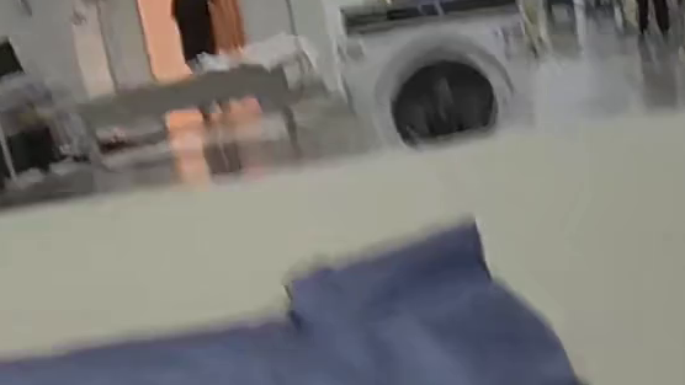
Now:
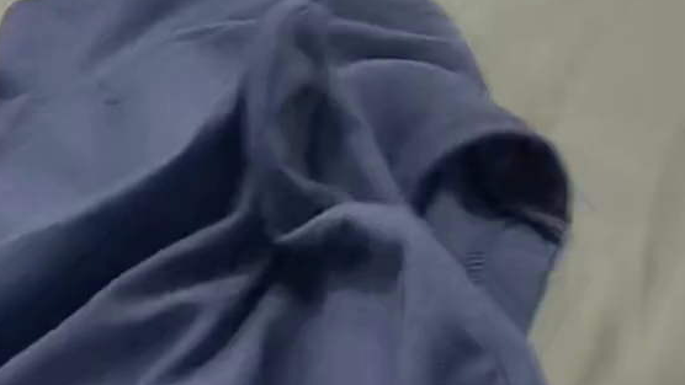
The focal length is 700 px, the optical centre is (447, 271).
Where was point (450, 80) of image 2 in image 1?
[555, 362]
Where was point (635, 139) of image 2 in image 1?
out of view
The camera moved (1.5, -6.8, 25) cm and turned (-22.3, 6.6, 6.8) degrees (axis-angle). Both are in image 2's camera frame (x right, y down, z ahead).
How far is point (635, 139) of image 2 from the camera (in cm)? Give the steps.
Match in image 1: out of view, so can't triangulate
Estimated depth ≈ 18.4 cm
